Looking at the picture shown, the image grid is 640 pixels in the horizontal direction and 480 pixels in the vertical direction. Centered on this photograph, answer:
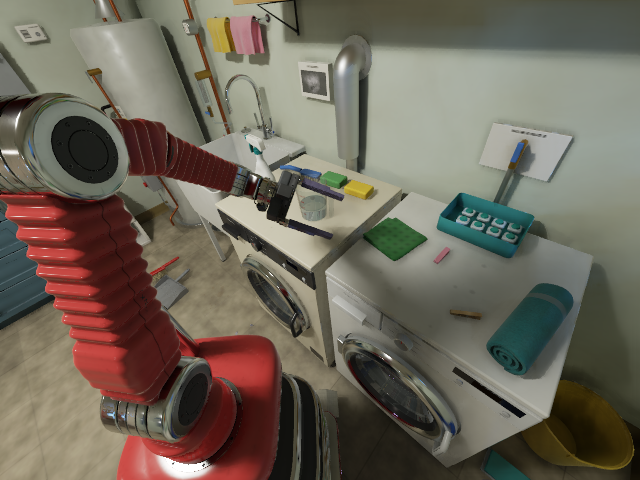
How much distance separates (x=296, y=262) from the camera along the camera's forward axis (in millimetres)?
909

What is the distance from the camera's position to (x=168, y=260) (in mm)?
2158

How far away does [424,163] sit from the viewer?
3.502 feet

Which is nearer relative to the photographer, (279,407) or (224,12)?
(279,407)

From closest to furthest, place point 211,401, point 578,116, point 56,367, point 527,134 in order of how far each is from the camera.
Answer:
point 211,401 < point 578,116 < point 527,134 < point 56,367

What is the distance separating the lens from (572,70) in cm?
65.8

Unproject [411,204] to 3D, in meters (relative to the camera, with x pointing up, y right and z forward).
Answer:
(0.141, 0.362, 1.046)

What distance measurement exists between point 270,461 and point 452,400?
51.7 cm

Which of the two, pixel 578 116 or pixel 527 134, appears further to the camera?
pixel 527 134

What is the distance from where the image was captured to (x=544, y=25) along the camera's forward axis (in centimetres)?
64.8

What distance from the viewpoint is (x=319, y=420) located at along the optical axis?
836 millimetres

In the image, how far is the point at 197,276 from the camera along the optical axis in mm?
2005

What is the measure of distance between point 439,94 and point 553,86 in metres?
0.301

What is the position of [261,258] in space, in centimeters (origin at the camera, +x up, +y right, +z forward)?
(-8.3, -26.2, 118.1)

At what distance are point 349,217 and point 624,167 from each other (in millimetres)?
764

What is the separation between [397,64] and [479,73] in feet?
0.903

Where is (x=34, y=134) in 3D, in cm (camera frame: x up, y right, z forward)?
(9.1, -24.7, 22.8)

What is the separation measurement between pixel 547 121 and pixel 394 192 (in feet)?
1.678

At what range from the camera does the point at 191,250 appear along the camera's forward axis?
7.286 feet

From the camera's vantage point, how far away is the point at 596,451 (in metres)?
1.025

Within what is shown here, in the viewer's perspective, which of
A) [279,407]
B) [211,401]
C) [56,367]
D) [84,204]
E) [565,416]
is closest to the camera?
[84,204]

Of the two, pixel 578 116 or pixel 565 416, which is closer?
pixel 578 116

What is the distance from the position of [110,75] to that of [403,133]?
1795 mm
